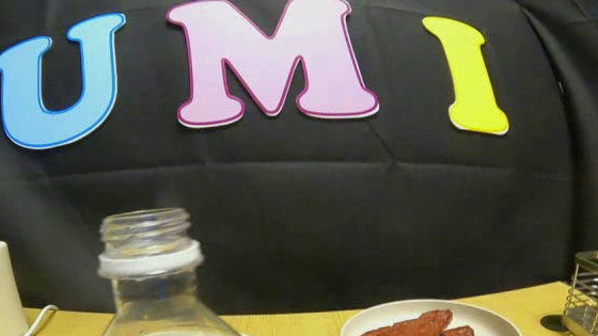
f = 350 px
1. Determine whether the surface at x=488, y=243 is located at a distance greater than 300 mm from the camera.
yes
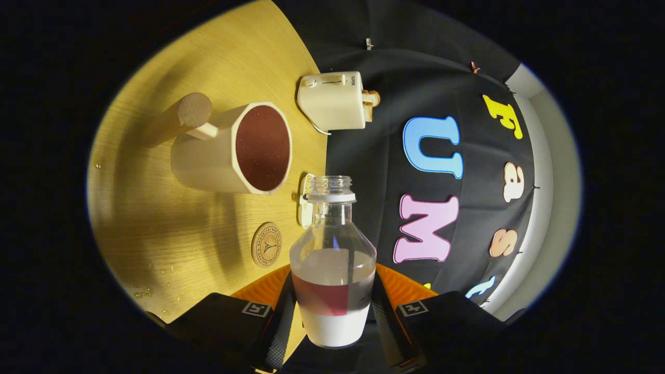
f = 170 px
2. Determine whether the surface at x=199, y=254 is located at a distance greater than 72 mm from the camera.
yes
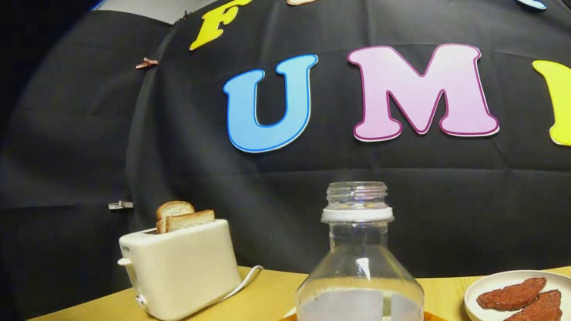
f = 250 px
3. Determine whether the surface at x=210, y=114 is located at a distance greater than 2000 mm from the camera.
no
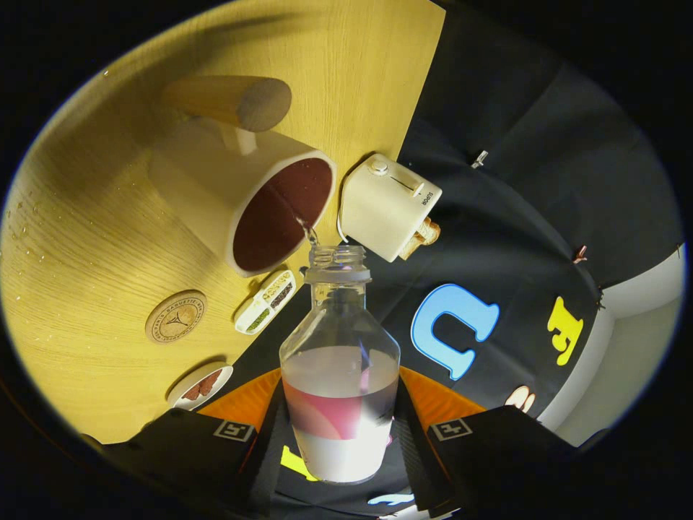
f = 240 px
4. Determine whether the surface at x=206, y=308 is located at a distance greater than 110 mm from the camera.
yes
